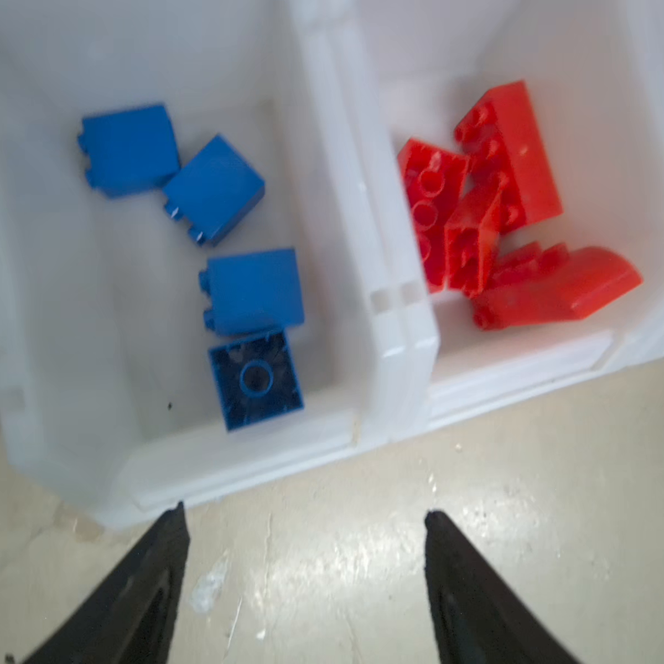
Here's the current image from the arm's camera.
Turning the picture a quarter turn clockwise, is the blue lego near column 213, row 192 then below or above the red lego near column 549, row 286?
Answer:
Above
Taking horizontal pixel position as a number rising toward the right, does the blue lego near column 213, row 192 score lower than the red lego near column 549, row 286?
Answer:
Yes
